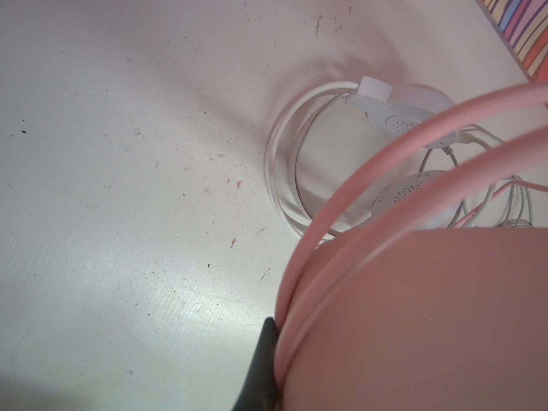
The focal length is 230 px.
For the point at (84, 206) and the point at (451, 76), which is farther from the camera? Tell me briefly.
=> The point at (451, 76) is deeper.
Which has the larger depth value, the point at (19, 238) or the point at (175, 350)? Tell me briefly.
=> The point at (175, 350), it's more distant.
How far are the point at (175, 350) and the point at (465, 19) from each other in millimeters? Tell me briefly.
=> They're about 590 mm apart.
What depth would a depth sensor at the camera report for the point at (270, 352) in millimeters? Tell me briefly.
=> It's about 74 mm away.
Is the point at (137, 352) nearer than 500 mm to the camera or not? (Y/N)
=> Y
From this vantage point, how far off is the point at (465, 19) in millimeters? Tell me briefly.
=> It's 343 mm away.
